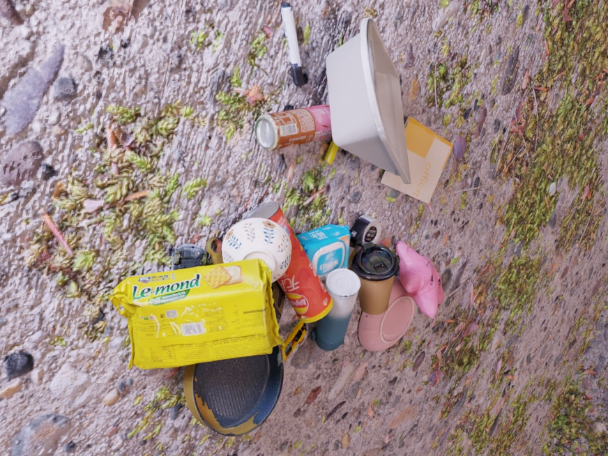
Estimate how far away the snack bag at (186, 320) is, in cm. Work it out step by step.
Edge pixels: (111, 302), (271, 280)
Physical size parallel to the image plane ≈ 24.5 cm
Apparent size = √((271 - 111)² + (302 - 280)²) = 162 px
Focal length ≈ 640 px
Depth = focal length × physical size / apparent size = 640 × 24.5 / 162 = 96.8 cm
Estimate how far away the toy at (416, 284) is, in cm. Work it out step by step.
Edge pixels: (396, 243), (442, 301)
Physical size parallel to the image plane ≈ 16.9 cm
Apparent size = √((442 - 396)² + (301 - 243)²) = 74 px
Depth = focal length × physical size / apparent size = 640 × 16.9 / 74 = 146.2 cm
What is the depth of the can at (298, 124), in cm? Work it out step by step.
Edge pixels: (255, 134), (331, 121)
Physical size parallel to the image plane ≈ 12.5 cm
Apparent size = √((331 - 255)² + (134 - 121)²) = 77 px
Depth = focal length × physical size / apparent size = 640 × 12.5 / 77 = 103.9 cm
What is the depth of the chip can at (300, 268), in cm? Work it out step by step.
Edge pixels: (258, 206), (321, 318)
Physical size parallel to the image plane ≈ 22.2 cm
Apparent size = √((321 - 258)² + (318 - 206)²) = 129 px
Depth = focal length × physical size / apparent size = 640 × 22.2 / 129 = 110.1 cm
